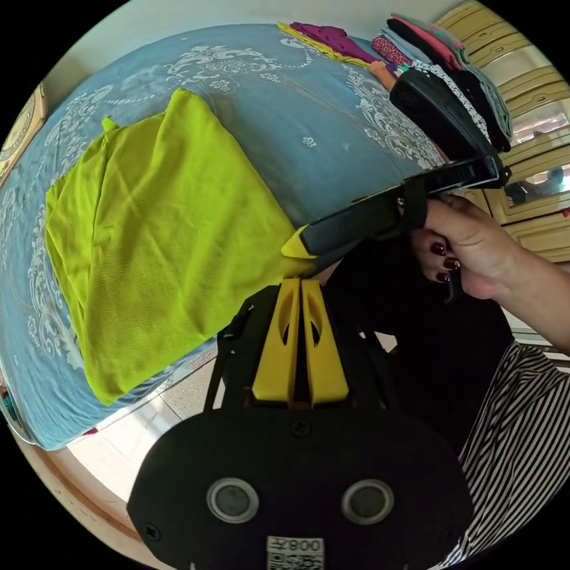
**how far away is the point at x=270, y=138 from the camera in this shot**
38.8 centimetres.

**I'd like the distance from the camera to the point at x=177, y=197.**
29.2 centimetres.

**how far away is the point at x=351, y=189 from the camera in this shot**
42.0 centimetres.

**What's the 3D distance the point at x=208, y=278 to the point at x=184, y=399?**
132.5 centimetres.

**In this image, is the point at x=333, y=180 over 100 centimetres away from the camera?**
No.

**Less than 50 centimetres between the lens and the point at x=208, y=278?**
Yes.

